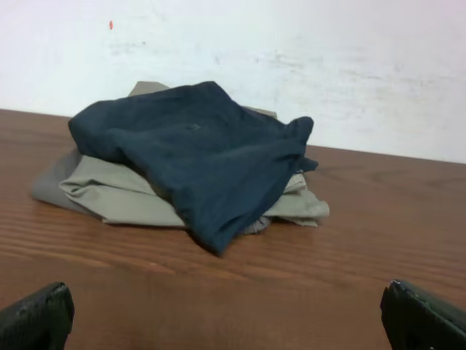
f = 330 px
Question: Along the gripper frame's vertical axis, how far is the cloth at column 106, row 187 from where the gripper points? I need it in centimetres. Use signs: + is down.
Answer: 9.1

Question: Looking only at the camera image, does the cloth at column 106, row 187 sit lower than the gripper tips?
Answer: no

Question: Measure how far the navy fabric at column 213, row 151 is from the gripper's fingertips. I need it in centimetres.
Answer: 31.2

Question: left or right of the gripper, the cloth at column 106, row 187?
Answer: left

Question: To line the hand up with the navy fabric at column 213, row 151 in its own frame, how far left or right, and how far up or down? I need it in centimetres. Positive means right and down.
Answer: -1.8, 6.9

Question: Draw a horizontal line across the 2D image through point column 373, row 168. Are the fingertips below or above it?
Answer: below

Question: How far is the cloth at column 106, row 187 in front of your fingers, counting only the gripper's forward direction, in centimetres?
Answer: 25.0

